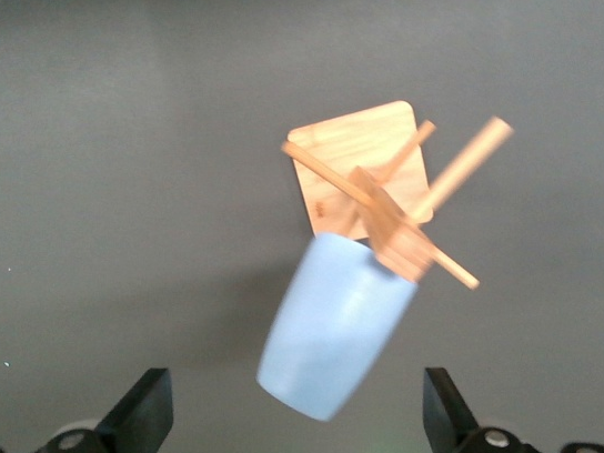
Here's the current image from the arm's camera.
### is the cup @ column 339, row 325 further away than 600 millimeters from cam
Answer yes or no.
no

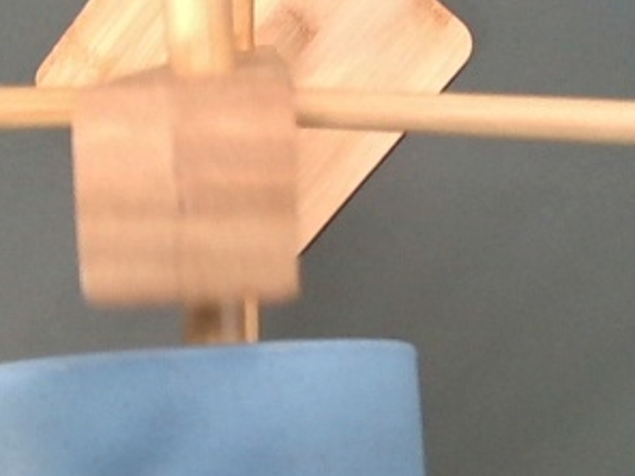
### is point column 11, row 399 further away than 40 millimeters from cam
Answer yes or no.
yes

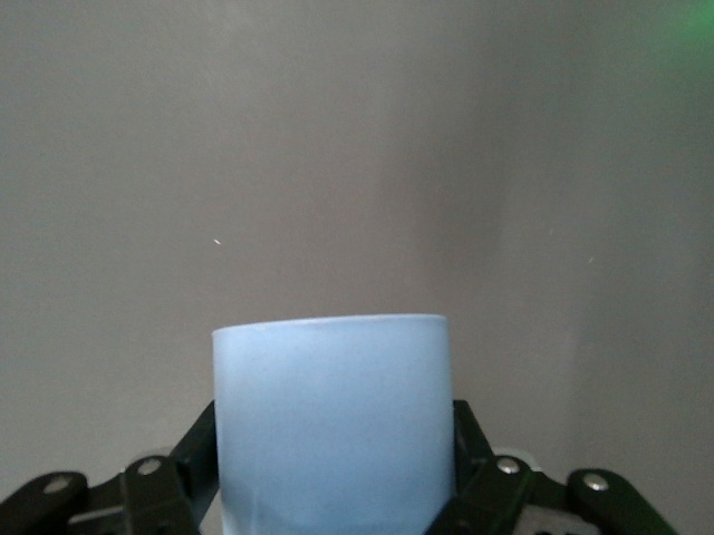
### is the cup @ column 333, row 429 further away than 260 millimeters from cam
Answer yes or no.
no

